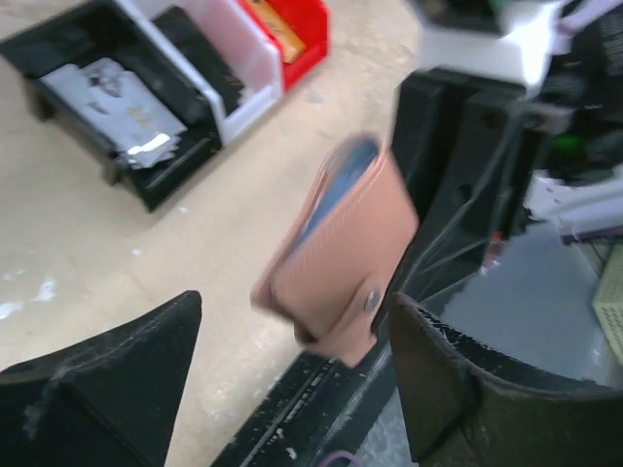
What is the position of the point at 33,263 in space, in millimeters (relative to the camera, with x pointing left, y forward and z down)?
(273, 361, 25)

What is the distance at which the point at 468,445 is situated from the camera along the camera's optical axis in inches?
2.90

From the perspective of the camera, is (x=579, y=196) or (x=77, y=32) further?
(x=579, y=196)

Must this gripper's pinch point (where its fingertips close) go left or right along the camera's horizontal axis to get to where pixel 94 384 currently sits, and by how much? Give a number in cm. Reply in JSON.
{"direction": "left", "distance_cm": 3.6}

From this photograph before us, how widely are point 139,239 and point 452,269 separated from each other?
337mm

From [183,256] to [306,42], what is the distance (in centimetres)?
36.7

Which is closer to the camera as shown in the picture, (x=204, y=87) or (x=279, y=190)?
(x=204, y=87)

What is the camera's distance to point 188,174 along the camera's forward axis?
42.5 centimetres

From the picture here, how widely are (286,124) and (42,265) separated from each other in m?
0.343

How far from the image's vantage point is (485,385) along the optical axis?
0.218 feet

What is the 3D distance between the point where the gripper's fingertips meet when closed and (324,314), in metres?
0.015

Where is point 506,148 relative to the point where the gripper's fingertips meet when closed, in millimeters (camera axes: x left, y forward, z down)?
(-91, 16, -63)

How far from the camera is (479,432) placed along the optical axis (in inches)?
2.71

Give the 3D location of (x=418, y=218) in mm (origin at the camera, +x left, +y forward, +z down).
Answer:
(-50, 187, -9)

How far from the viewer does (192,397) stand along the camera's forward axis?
0.412m

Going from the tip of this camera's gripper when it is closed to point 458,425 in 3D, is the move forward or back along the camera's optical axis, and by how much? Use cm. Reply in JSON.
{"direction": "back", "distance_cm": 7.0}

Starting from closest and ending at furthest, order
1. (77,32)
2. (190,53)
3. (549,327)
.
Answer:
(77,32) → (190,53) → (549,327)

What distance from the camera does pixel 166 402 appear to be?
11.3 cm

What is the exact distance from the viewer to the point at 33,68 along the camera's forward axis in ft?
1.172

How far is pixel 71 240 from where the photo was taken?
1.249 feet

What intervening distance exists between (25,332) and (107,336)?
1.115ft

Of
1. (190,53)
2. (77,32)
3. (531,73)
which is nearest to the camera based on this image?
(531,73)

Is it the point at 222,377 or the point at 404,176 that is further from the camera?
the point at 222,377

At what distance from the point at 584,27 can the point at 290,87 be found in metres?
0.385

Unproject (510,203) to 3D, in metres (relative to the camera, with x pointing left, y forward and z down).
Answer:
(-0.102, 0.198, -0.017)

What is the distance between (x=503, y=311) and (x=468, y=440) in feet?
2.373

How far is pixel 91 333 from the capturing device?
37.5 cm
